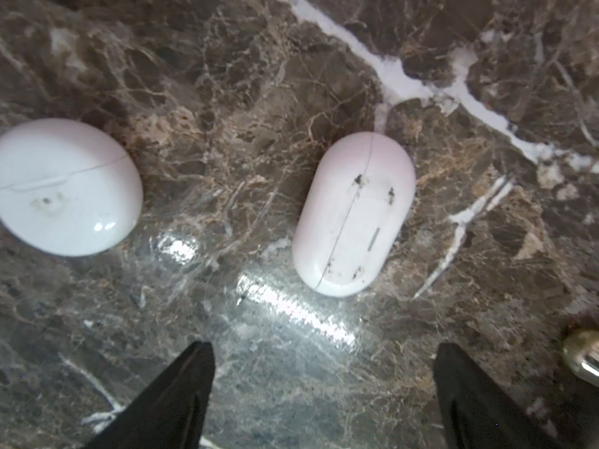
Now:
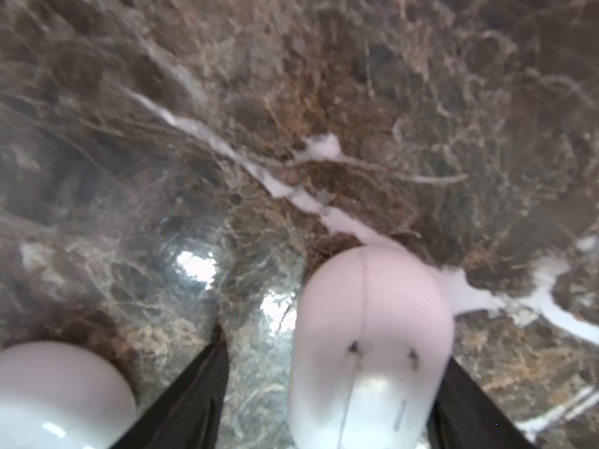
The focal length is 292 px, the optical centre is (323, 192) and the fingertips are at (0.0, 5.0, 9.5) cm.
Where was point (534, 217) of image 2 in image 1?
[448, 11]
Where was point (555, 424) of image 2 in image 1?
[479, 216]
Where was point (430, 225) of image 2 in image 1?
[373, 17]
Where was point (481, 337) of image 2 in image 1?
[417, 126]
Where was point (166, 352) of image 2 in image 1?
[168, 142]
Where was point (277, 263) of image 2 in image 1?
[258, 51]
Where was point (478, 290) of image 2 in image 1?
[412, 80]
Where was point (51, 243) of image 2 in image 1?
[76, 28]
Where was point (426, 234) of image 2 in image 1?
[370, 25]
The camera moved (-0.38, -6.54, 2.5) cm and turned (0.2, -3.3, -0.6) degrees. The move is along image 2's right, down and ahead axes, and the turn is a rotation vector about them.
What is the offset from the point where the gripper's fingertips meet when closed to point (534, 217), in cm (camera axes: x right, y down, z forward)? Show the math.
Same point in image 1: (448, 11)
Lens distortion: small
Without the rotation = (448, 11) rotated by (-0.2, 3.3, 0.6) degrees = (470, 9)
Shift in y = 9 − 217 = -208 px
Pixels from centre = 9 − 192 = -183 px
Depth = (focal length × move down − pixels from centre × move ahead) / shift = (292 × (-6.54) − (-183) × 2.5) / (-208) = (-1909.68 − (-457.5)) / (-208) = -1452.18 / (-208) = 7.0 cm
Right of the camera = (x − centre x) × depth / focal length = (534 − 323) × 7.0 / 292 = 5.1 cm
Down from the camera = (y − centre y) × depth / focal length = (217 − 192) × 7.0 / 292 = 0.6 cm
Offset = (right, down, depth) − fingertips = (5.1, 0.6, 7.0) − (0.0, 5.0, 9.5) = (5.1, -4.4, -2.5) cm
Would the fingertips close on that exact spot? no
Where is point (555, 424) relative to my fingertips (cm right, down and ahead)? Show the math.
Same point in image 1: (479, 216)
Lens distortion: small
Without the rotation = (479, 216) rotated by (-0.2, 3.3, 0.6) degrees = (501, 220)
Shift in y = 220 − 424 = -204 px
Pixels from centre = 220 − 192 = 28 px
Depth = (focal length × move down − pixels from centre × move ahead) / shift = (292 × (-6.54) − 28 × 2.5) / (-204) = (-1909.68 − 70) / (-204) = -1979.68 / (-204) = 9.7 cm
Right of the camera ≈ 7.8 cm
Down from the camera ≈ 7.3 cm
Offset = (right, down, depth) − fingertips = (7.8, 7.3, 9.7) − (0.0, 5.0, 9.5) = (7.8, 2.3, 0.2) cm
Would the fingertips close on that exact spot? no
